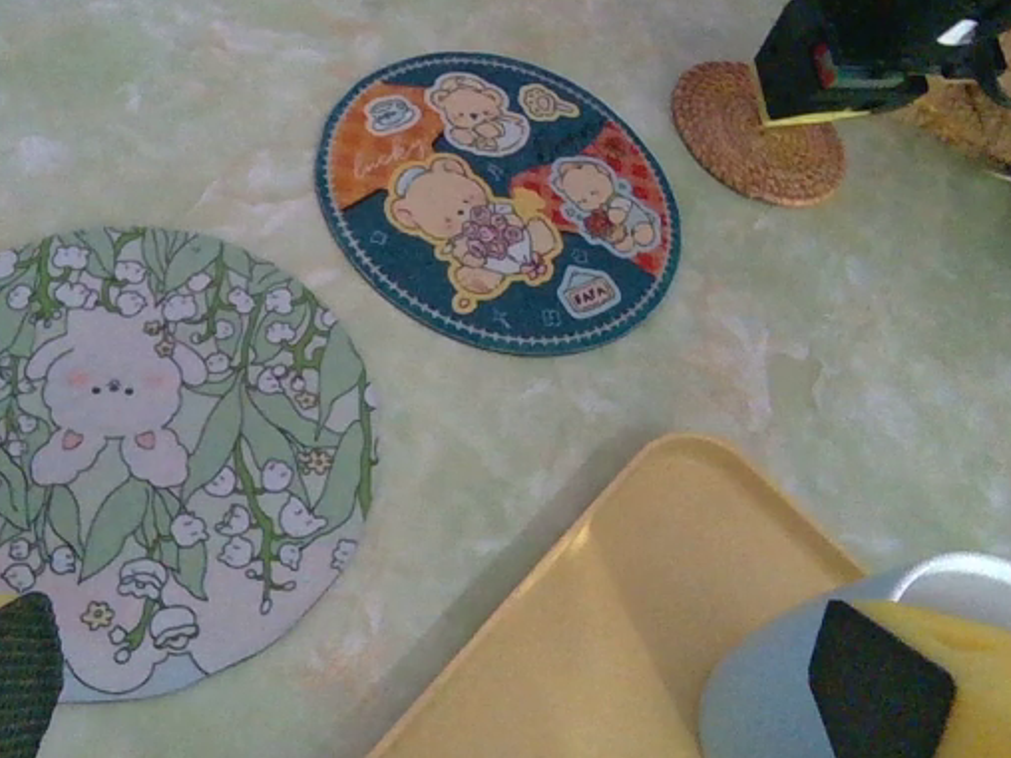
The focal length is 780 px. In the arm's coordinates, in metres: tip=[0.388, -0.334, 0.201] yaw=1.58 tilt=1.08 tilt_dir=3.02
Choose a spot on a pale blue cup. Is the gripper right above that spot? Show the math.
Pale blue cup: pixel (773, 713)
Spot straight below the gripper: (304, 730)
Gap right in the image: about 0.131 m
Gap up in the image: about 0.004 m
Image right, in the arm's axes = (cos(yaw), sin(yaw)) = (cos(1.58), sin(1.58)) = (-0.009, 1.000)
Image up, in the arm's axes = (-sin(yaw), cos(yaw)) = (-1.000, -0.009)
Move = gap right * image right + gap up * image up = 0.131 * (-0.009, 1.000) + 0.004 * (-1.000, -0.009) = (-0.005, 0.131) m
New position = tip + move = (0.388, -0.334) + (-0.005, 0.131) = (0.383, -0.203) m
Length of the move = sqrt((-0.005)^2 + 0.131^2) = 0.131 m
Lined up (within 0.02 m)? 0.131 >= 0.02, so no
